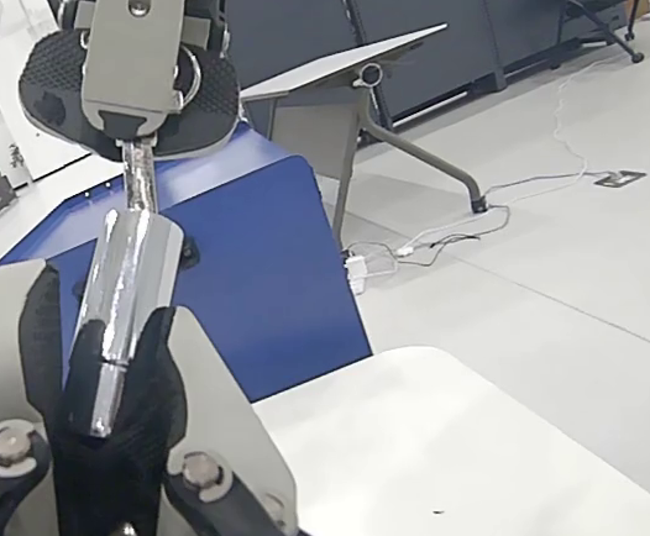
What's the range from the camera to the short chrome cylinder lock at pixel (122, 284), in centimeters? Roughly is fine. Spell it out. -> Twelve centimetres.
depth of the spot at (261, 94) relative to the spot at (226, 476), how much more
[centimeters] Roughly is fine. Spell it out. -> Two hundred sixty-five centimetres.
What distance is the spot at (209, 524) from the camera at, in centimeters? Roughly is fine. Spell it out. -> Eight centimetres.
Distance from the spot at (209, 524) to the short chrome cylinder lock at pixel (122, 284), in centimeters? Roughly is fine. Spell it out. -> Six centimetres.
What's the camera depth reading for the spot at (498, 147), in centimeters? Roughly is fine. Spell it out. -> Three hundred forty-three centimetres.
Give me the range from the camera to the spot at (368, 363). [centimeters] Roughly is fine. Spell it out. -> Sixty-four centimetres.
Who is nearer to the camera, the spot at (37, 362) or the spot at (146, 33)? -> The spot at (37, 362).
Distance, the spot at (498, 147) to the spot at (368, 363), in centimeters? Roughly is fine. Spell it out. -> Two hundred ninety-eight centimetres.
